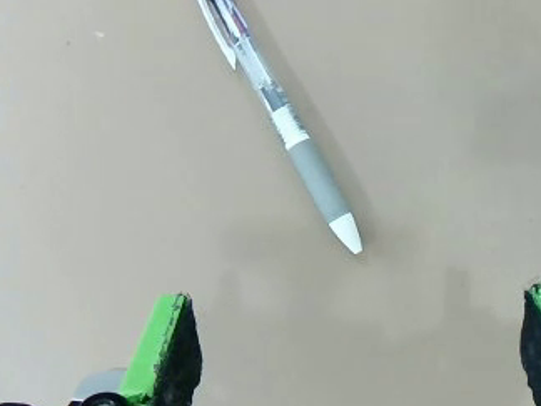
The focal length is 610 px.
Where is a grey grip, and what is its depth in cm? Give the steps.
Position in the image: (309, 162)
Opposite edges: (299, 144), (339, 216)
Size in the image = √((339 − 299)² + (216 − 144)²) = 82 px
True size ≈ 3.3 cm
Depth = focal length × true size ÷ size in the image = 610 × 3.3 ÷ 82 = 24.5 cm
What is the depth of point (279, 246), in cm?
25.0
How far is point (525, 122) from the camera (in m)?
0.242
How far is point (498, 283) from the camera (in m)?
0.236
